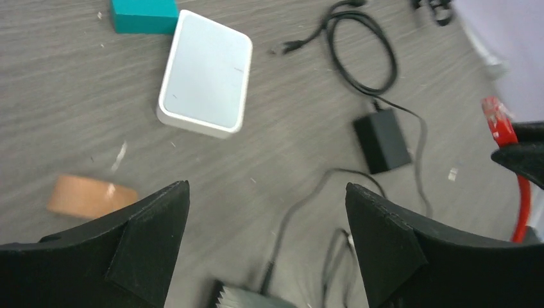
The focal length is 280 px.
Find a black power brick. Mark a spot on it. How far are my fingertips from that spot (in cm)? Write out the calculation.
Where the fingertips would meet: at (267, 189), depth ~ 14.9 cm
Black power brick: at (382, 142), depth ~ 31.4 cm
Forward = object depth - fingertip depth = 31.4 - 14.9 = 16.5 cm
Right of the fingertips ~ 12.9 cm
Down from the fingertips ~ -3.3 cm
Straight-line distance = sqrt(forward**2 + right**2 + down**2) = sqrt(16.5**2 + 12.9**2 + (-3.3)**2) = 21.2 cm
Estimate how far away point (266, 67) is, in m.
0.300
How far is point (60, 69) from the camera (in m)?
0.209
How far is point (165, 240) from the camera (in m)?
0.116
